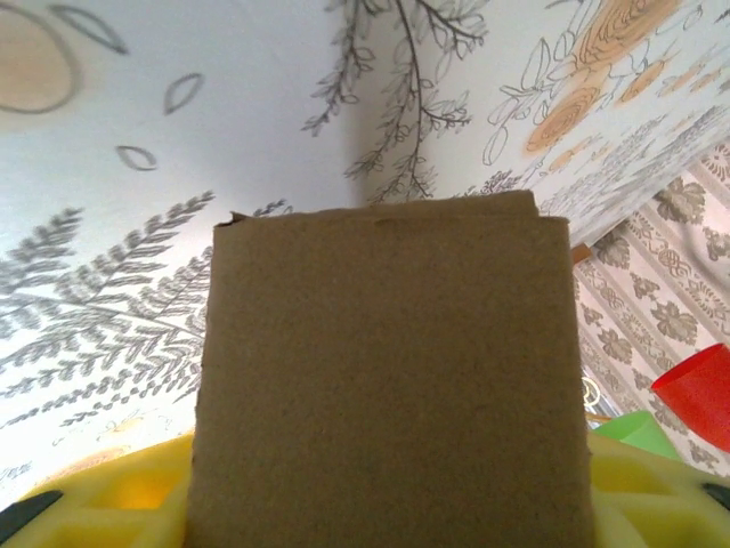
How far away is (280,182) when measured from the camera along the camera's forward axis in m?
0.088

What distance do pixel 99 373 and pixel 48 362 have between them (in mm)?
20

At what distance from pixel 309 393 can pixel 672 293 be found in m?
0.709

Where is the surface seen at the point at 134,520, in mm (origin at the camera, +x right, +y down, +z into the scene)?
(-31, 32, 57)

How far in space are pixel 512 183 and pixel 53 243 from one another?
0.154 m

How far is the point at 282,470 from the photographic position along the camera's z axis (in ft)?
0.183

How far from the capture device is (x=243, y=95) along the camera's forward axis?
6.4 centimetres

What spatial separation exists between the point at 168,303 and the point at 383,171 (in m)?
0.060

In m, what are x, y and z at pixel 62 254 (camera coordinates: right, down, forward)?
(-0.050, -0.003, 0.071)

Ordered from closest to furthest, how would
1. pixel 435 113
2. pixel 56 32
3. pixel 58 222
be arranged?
pixel 56 32
pixel 58 222
pixel 435 113

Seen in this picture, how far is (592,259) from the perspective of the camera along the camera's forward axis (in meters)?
0.722

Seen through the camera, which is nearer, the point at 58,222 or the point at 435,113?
the point at 58,222

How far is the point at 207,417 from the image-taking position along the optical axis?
58mm

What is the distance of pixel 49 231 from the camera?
66 mm

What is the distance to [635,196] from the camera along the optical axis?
0.458m

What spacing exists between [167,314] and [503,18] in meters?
0.098

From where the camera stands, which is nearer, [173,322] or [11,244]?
[11,244]

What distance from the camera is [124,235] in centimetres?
7.6

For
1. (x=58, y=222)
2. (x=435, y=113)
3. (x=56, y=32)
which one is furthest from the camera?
(x=435, y=113)

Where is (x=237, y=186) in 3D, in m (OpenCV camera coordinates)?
(-0.024, -0.016, 0.082)

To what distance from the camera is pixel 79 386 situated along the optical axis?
116 millimetres

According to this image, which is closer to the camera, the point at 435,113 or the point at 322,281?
the point at 322,281
